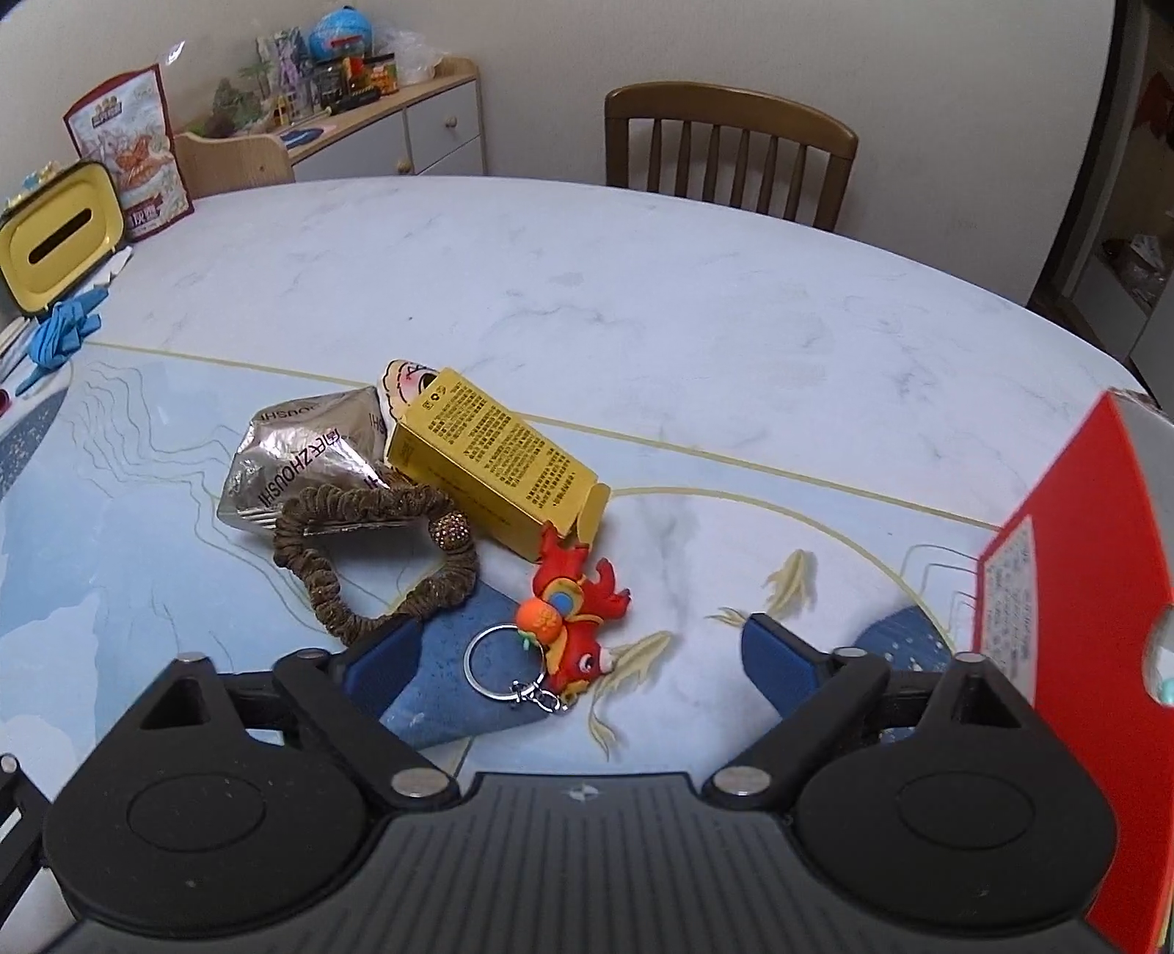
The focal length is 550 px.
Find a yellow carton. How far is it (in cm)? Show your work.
Pixel: (454, 439)
Endpoints: (407, 407), (593, 540)
Size in the image = √((593 − 407)² + (540 − 407)²) = 229 px
Real size ≈ 7.9 cm
Distance = focal length × real size ÷ size in the image = 550 × 7.9 ÷ 229 = 19.0 cm
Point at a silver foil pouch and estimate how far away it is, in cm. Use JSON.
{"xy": [312, 442], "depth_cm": 19.1}
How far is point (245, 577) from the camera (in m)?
0.202
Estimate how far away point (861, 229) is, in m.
0.947
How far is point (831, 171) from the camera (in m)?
0.766
